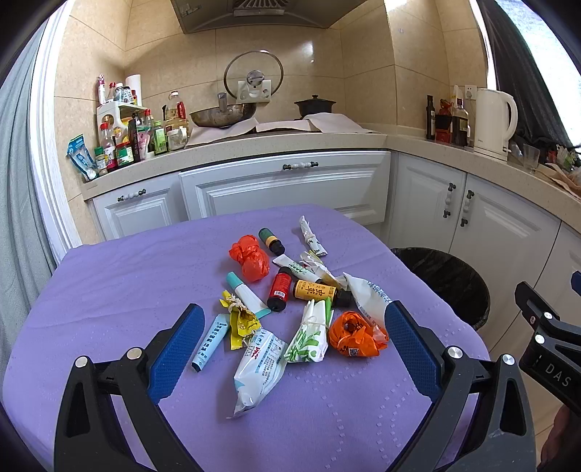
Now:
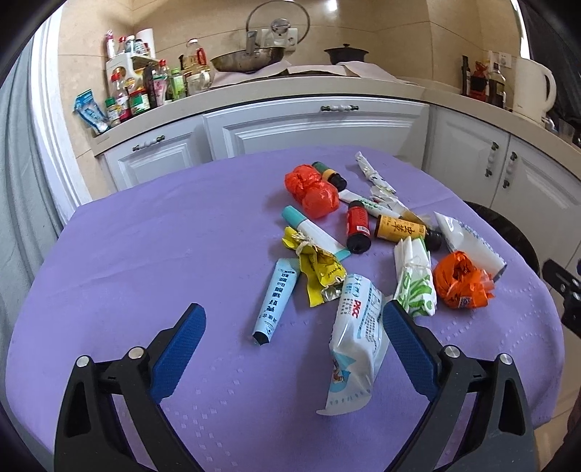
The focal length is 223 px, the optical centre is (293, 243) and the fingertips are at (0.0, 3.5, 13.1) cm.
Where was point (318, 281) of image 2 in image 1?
[237, 333]
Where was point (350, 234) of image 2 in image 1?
[269, 297]
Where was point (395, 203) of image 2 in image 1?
[318, 268]
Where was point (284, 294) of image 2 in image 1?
[215, 340]
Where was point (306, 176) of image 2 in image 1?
[245, 248]
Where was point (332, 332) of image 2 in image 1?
[237, 367]
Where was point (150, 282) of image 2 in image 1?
[128, 325]
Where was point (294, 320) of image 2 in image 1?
[222, 358]
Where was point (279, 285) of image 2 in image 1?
[213, 334]
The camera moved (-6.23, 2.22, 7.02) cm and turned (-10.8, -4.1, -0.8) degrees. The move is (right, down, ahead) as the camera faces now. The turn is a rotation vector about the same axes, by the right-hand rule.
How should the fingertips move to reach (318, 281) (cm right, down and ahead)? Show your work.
Match in image 1: (237, 333)
Lens distortion: too large to triangulate
Depth ≈ 17.2 cm
Right of the camera = (x - centre x) · depth / focal length = (318 - 293) · 17.2 / 223 = 1.9 cm
Down from the camera = (y - centre y) · depth / focal length = (281 - 243) · 17.2 / 223 = 2.9 cm
From the fingertips = (right, down, depth) - fingertips = (1.9, 2.9, 17.2) - (0.0, 3.5, 13.1) = (1.9, -0.6, 4.1) cm
Would closing now pinch that exact spot? no
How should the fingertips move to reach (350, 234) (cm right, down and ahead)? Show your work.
Match in image 1: (269, 297)
Lens distortion: small
Without the rotation = (269, 297) rotated by (10.8, 4.1, 0.8) degrees = (285, 254)
Parallax in x = 285 - 350 = -65 px
Pixels from centre = 285 - 293 = -8 px
Depth = (focal length · move right - pixels from centre · move ahead) / parallax = (223 · (-6.23) - (-8) · 7.02) / (-65) = (-1389.29 - (-56.16)) / (-65) = -1333.13 / (-65) = 20.5 cm
Right of the camera ≈ 5.4 cm
Down from the camera ≈ -0.9 cm
From the fingertips = (right, down, depth) - fingertips = (5.4, -0.9, 20.5) - (0.0, 3.5, 13.1) = (5.4, -4.4, 7.4) cm
Would closing now pinch that exact spot? no
